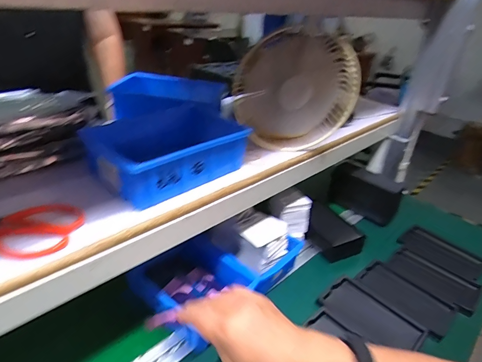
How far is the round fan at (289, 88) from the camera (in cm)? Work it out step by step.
Edges: (232, 88), (360, 88)
Real span ≈ 21.4 cm
Span in the image = 360 - 232 = 128 px
Focal length ≈ 330 px
Distance from the camera = focal length × real span / span in the image = 330 × 21.4 / 128 = 55.2 cm
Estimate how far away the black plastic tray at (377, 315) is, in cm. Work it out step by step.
Edges: (328, 290), (417, 350)
Real span ≈ 18.3 cm
Span in the image = √((417 - 328)² + (350 - 290)²) = 107 px
Distance from the camera = focal length × real span / span in the image = 330 × 18.3 / 107 = 56.4 cm
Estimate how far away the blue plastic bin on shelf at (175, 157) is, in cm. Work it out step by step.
Edges: (90, 168), (250, 129)
Real span ≈ 23.2 cm
Span in the image = √((250 - 90)² + (168 - 129)²) = 165 px
Distance from the camera = focal length × real span / span in the image = 330 × 23.2 / 165 = 46.4 cm
